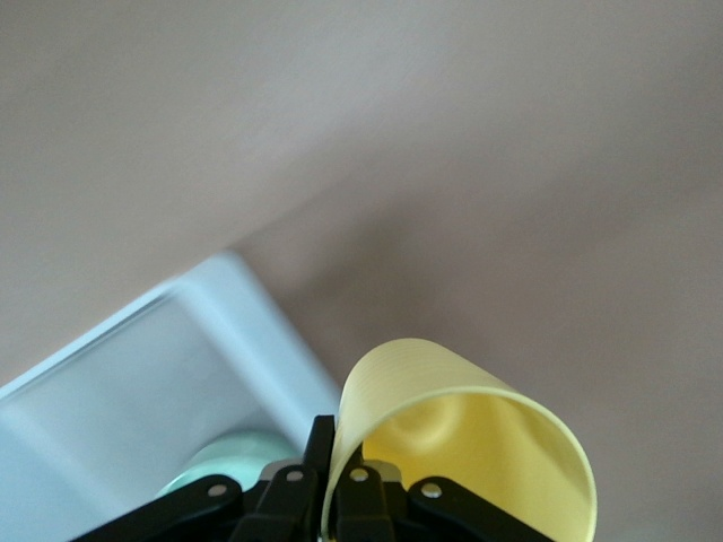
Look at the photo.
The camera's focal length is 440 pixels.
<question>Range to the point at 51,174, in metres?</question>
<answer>0.284 metres.</answer>
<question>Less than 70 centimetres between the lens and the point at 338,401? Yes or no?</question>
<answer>Yes.</answer>
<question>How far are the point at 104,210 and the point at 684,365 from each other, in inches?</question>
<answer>18.2 inches.</answer>
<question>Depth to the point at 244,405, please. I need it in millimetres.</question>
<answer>344 millimetres.</answer>
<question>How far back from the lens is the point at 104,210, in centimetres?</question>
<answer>29.4 centimetres.</answer>
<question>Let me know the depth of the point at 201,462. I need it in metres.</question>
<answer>0.329 metres.</answer>
